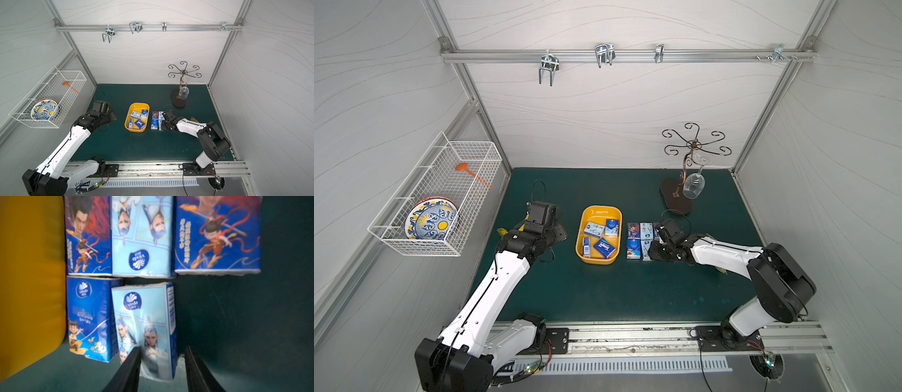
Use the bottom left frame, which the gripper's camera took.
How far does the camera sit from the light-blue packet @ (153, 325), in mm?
85 mm

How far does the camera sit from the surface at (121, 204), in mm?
88 mm

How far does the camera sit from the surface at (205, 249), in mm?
69 mm

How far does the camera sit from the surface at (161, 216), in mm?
78 mm

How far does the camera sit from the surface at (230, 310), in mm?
94 mm

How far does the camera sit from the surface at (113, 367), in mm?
138 mm

